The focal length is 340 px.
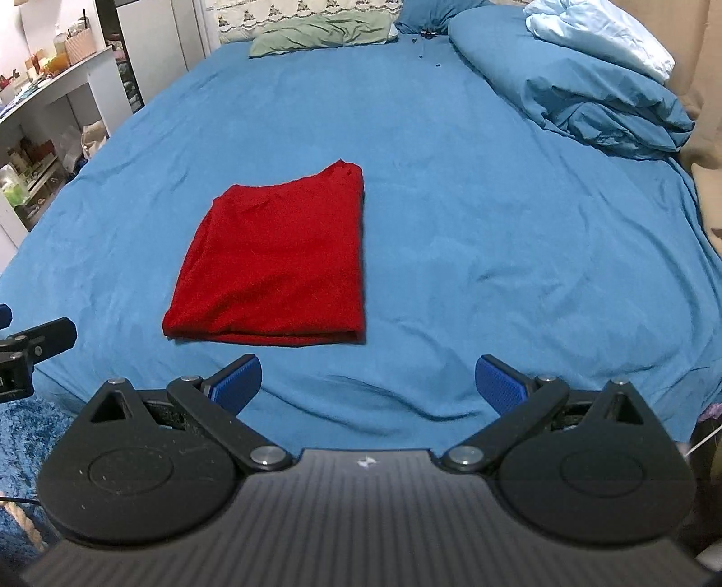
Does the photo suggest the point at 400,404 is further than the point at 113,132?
No

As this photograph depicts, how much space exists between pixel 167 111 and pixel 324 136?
26.40 inches

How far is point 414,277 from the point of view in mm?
378

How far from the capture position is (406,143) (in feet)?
1.929

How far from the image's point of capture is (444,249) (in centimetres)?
40.6

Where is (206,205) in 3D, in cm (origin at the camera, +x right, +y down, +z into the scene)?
(-26.0, -13.3, 49.3)

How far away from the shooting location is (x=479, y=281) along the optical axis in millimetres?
373

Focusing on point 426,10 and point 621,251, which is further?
point 426,10

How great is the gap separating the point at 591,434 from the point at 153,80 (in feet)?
6.158

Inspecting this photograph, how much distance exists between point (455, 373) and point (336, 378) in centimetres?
10.8

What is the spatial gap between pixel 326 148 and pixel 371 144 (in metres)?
0.084

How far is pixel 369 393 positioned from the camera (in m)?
0.285

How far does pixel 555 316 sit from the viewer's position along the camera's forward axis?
33.5 cm

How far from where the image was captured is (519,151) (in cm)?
56.6

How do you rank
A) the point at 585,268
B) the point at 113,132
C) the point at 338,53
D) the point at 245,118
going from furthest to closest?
the point at 338,53 → the point at 113,132 → the point at 245,118 → the point at 585,268

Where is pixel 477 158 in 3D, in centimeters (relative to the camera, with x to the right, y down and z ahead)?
(19.7, -23.0, 54.9)

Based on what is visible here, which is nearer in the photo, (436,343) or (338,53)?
(436,343)

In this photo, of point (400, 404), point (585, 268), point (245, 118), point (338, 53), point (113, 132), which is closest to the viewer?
point (400, 404)

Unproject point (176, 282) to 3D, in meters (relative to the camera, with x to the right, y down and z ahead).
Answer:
(-0.242, -0.007, 0.381)

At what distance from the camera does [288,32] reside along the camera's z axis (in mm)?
1157

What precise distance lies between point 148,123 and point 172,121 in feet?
0.365

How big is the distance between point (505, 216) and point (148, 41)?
69.14 inches

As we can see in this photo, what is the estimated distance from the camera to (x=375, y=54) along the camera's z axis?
1108 mm
